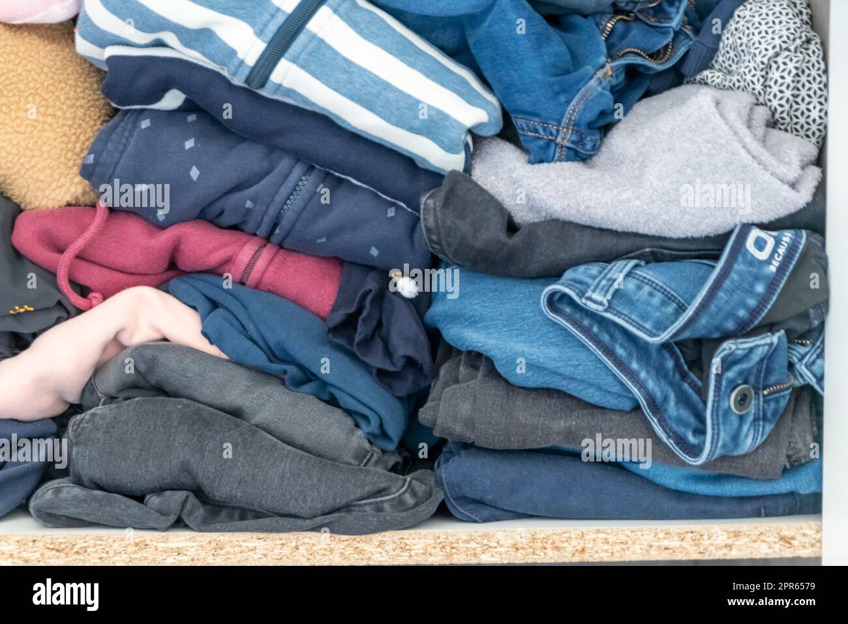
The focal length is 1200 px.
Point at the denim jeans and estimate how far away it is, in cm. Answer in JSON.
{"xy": [553, 239], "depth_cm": 73.1}
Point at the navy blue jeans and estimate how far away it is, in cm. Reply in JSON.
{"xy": [582, 490], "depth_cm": 74.2}
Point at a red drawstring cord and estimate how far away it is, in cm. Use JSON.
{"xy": [73, 254], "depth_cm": 76.6}
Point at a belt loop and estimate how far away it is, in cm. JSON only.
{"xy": [608, 284], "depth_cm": 71.0}
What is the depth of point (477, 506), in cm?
75.2
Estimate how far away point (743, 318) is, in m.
0.703
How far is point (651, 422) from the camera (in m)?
0.716
